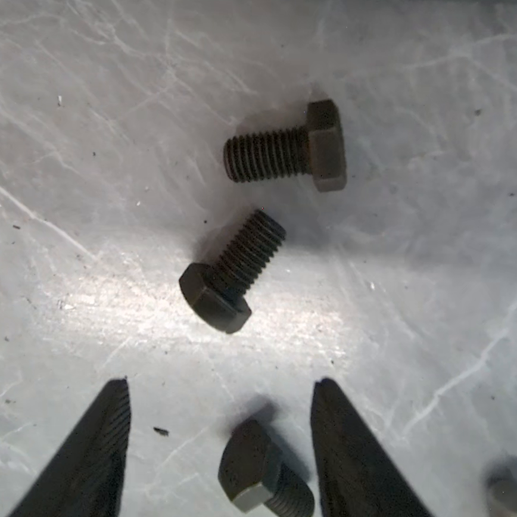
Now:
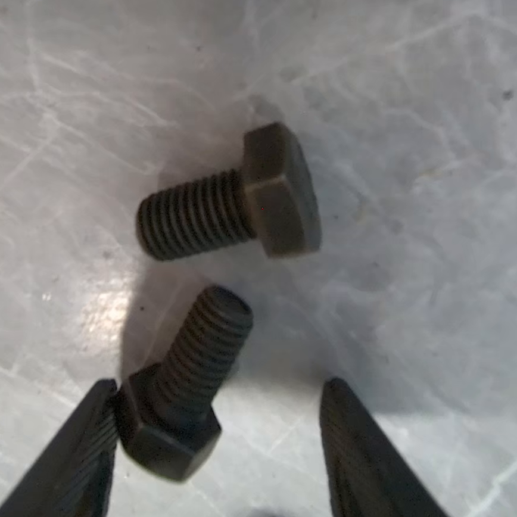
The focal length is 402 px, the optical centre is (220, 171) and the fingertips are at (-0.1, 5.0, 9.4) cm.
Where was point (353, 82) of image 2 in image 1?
[379, 86]
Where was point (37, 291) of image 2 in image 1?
[131, 197]
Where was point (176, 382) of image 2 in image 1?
[230, 266]
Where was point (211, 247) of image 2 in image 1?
[274, 176]
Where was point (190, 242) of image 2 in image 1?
[261, 170]
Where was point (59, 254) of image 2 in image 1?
[154, 172]
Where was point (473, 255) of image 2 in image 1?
[441, 219]
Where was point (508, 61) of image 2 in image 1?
[480, 90]
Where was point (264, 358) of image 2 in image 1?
[285, 273]
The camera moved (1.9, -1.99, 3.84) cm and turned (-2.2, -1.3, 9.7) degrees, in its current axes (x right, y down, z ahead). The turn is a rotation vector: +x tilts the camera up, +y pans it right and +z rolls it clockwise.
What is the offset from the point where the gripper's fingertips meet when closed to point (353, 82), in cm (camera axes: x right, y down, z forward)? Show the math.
Match in image 1: (379, 86)
Lens distortion: small
With the camera's turn undone = (379, 86) rotated by (2.2, 1.3, -9.7) degrees = (373, 42)
Disparity in y = 42 - 82 = -40 px
Pixels from centre = 42 - 171 = -129 px
Depth = (focal length * move down - pixels from centre * move ahead) / disparity = (402 * (-1.99) - (-129) * 3.84) / (-40) = (-799.98 - (-495.36)) / (-40) = -304.62 / (-40) = 7.6 cm
Right of the camera = (x - centre x) * depth / focal length = (353 - 220) * 7.6 / 402 = 2.5 cm
Down from the camera = (y - centre y) * depth / focal length = (82 - 171) * 7.6 / 402 = -1.7 cm
Offset = (right, down, depth) - fingertips = (2.5, -1.7, 7.6) - (-0.1, 5.0, 9.4) = (2.6, -6.7, -1.8) cm
Would closing now pinch that exact spot? no
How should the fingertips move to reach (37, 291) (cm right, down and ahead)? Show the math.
Match in image 1: (131, 197)
Lens distortion: small
With the camera's turn undone = (131, 197) rotated by (2.2, 1.3, -9.7) degrees = (145, 195)
Disparity in x = 145 - 37 = 108 px
Pixels from centre = 145 - 220 = -75 px
Depth = (focal length * move right - pixels from centre * move ahead) / disparity = (402 * 1.9 - (-75) * 3.84) / 108 = (763.8 - (-288)) / 108 = 1051.8 / 108 = 9.7 cm
Right of the camera: about -4.4 cm
Down from the camera: about 2.7 cm
Offset = (right, down, depth) - fingertips = (-4.4, 2.7, 9.7) - (-0.1, 5.0, 9.4) = (-4.3, -2.3, 0.3) cm
Would closing now pinch that exact spot? no
